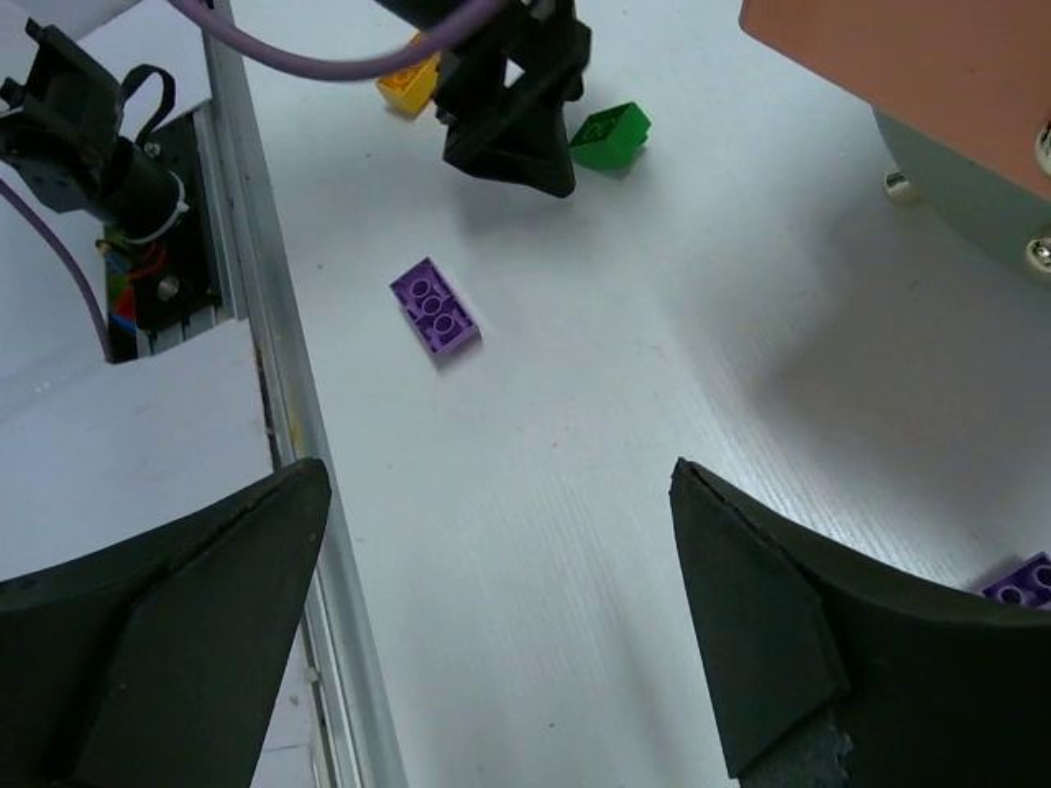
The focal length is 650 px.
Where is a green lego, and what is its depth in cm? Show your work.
Position in the image: (608, 143)
Edges: (590, 168), (633, 104)
Apparent span = sqrt((633 - 590)^2 + (168 - 104)^2) = 77 px
Physical span ≈ 4.6 cm
Distance = focal length * physical span / apparent span = 650 * 4.6 / 77 = 38.8 cm
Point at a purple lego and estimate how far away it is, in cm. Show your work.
Position in the image: (444, 324)
Edges: (412, 322), (453, 296)
Apparent span = sqrt((453 - 412)^2 + (322 - 296)^2) = 49 px
Physical span ≈ 3.0 cm
Distance = focal length * physical span / apparent span = 650 * 3.0 / 49 = 39.8 cm
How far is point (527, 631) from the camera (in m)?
0.332
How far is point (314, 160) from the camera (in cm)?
49.8
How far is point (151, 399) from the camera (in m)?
0.462
